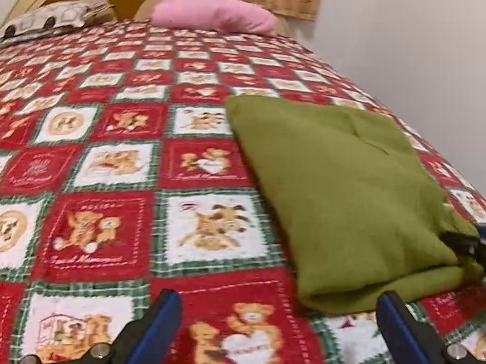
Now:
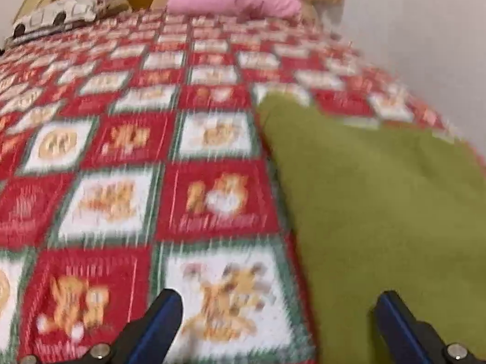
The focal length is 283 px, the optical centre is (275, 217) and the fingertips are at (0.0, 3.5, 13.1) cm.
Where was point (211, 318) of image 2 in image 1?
[203, 235]
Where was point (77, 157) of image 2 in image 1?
[85, 133]
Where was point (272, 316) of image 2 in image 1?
[251, 237]
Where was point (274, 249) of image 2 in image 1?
[251, 196]
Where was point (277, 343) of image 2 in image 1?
[256, 254]
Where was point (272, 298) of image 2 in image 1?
[251, 226]
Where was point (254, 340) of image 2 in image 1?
[238, 251]
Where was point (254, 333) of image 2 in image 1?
[238, 246]
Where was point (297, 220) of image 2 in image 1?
[262, 180]
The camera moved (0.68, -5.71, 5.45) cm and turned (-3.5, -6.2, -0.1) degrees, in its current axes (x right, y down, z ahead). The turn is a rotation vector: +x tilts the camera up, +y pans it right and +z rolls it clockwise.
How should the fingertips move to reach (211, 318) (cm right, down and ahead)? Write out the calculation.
Match in image 1: (203, 235)
Lens distortion: small
Corrected for the turn = (203, 235) rotated by (3.5, 6.2, 0.1) degrees = (235, 217)
Parallax in y = 217 - 318 = -101 px
Pixels from centre = 217 - 217 = 0 px
Depth = (focal length * move down - pixels from centre * move ahead) / parallax = (283 * (-5.71) - 0 * 5.45) / (-101) = (-1615.93 - 0) / (-101) = -1615.93 / (-101) = 16.0 cm
Right of the camera ≈ -3.9 cm
Down from the camera ≈ 6.1 cm
Offset = (right, down, depth) - fingertips = (-3.9, 6.1, 16.0) - (0.0, 3.5, 13.1) = (-3.9, 2.6, 2.9) cm
Between the fingers? no
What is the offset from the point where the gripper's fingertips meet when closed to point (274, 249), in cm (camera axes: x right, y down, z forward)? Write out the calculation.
Match in image 1: (251, 196)
Lens distortion: small
Corrected for the turn = (251, 196) rotated by (3.5, 6.2, 0.1) degrees = (282, 179)
Parallax in y = 179 - 249 = -70 px
Pixels from centre = 179 - 217 = -38 px
Depth = (focal length * move down - pixels from centre * move ahead) / parallax = (283 * (-5.71) - (-38) * 5.45) / (-70) = (-1615.93 - (-207.1)) / (-70) = -1408.83 / (-70) = 20.1 cm
Right of the camera = (x - centre x) * depth / focal length = (274 - 275) * 20.1 / 283 = -0.1 cm
Down from the camera = (y - centre y) * depth / focal length = (249 - 217) * 20.1 / 283 = 2.3 cm
Offset = (right, down, depth) - fingertips = (-0.1, 2.3, 20.1) - (0.0, 3.5, 13.1) = (-0.1, -1.2, 7.0) cm
Between the fingers? no
